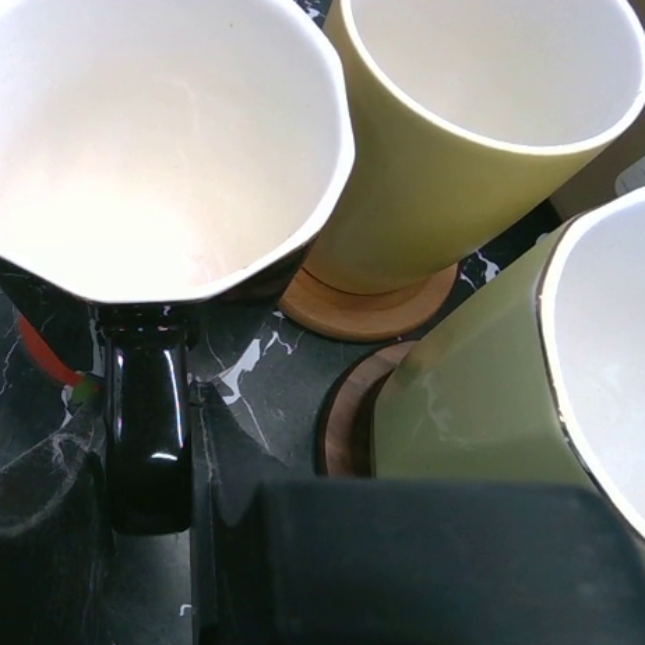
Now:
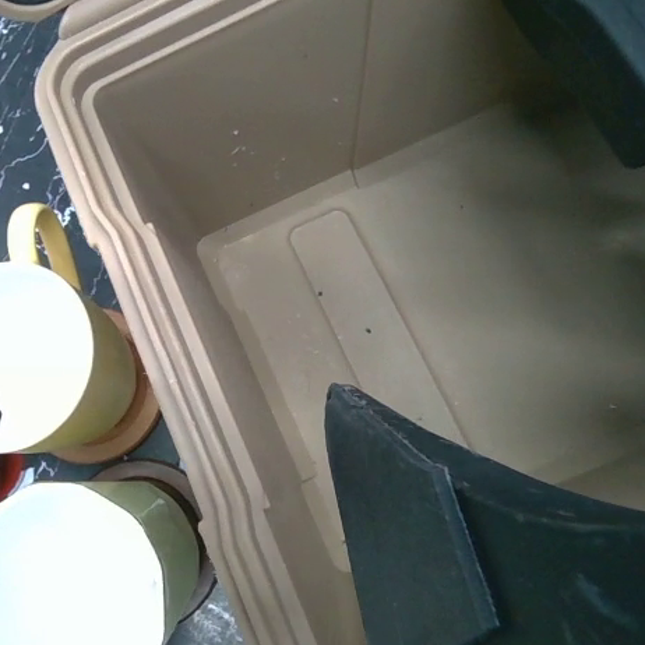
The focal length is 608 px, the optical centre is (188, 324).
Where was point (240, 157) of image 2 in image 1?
out of view
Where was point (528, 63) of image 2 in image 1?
out of view
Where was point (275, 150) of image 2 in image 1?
out of view
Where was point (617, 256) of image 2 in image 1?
out of view
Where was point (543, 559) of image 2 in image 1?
on the gripper
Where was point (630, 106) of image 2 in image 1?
out of view
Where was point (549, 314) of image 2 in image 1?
out of view
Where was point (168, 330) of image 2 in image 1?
out of view
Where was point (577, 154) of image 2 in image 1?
out of view
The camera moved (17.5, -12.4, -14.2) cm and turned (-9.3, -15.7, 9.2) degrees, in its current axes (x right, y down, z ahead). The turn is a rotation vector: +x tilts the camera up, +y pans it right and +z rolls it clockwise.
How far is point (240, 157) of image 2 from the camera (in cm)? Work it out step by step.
Match in image 1: out of view, so can't triangulate
Depth by eye ~ 28.3 cm
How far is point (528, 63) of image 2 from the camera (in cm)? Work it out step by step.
Match in image 1: out of view, so can't triangulate
Depth by eye ~ 29.5 cm
